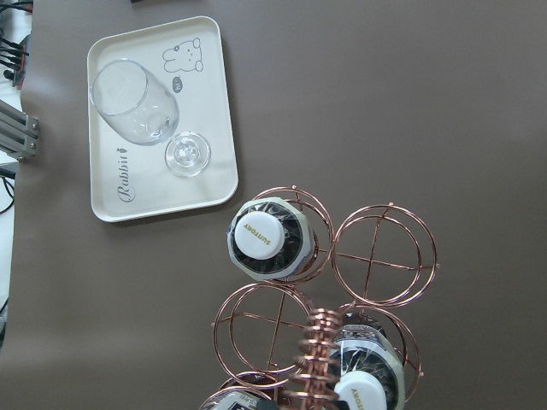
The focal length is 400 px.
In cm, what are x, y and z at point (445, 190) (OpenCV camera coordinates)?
(22.4, -2.3, 51.8)

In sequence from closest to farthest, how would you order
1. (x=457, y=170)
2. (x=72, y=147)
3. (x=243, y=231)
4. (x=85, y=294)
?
(x=243, y=231) < (x=457, y=170) < (x=85, y=294) < (x=72, y=147)

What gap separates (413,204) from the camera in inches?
20.50

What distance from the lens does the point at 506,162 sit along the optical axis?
0.514 metres

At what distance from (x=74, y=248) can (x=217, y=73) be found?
0.325 meters

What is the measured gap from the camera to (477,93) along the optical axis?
0.533 meters

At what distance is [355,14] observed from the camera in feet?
1.884

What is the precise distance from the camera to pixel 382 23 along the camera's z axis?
1.859ft

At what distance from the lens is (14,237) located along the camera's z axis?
0.583 metres

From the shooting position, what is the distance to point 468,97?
0.534 m

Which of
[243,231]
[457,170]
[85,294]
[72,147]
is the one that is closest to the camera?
[243,231]

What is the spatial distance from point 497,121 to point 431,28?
0.160 m

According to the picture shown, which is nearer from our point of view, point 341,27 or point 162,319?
point 162,319

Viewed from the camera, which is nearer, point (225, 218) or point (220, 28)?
point (225, 218)

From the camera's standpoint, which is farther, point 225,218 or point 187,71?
point 187,71

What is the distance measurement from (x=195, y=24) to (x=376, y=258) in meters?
0.434

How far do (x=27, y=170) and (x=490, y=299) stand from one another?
26.31 inches

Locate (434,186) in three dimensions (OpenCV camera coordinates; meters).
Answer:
(0.210, -0.027, 0.521)

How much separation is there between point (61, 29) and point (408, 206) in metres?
0.597

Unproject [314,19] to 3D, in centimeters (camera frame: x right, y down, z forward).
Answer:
(5.9, -27.5, 58.1)

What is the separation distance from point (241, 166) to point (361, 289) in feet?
0.760

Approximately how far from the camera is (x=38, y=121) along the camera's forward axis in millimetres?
608

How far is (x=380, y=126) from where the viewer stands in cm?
54.3
